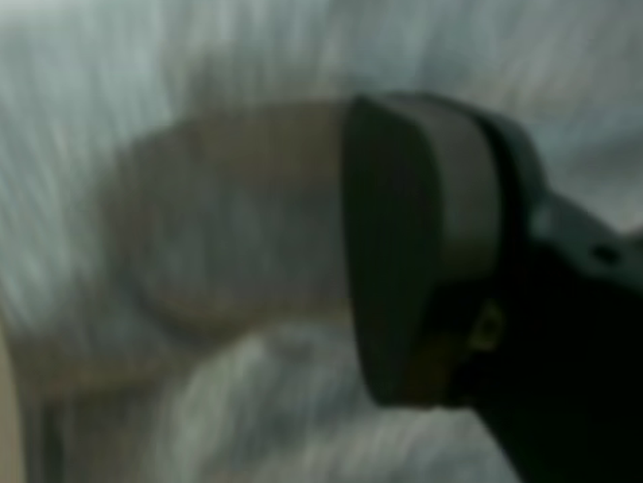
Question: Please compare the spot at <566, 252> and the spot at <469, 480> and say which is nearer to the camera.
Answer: spot at <566, 252>

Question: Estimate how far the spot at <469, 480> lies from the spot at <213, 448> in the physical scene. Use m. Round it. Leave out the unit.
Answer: 0.05

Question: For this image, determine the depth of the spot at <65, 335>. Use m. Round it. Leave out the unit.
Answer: 0.15

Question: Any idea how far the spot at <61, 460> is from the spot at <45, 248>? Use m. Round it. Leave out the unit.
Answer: 0.05

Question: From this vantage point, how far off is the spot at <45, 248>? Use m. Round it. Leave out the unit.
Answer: 0.15

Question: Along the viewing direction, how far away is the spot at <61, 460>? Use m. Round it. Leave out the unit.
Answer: 0.16

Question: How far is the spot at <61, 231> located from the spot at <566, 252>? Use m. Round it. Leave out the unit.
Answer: 0.10

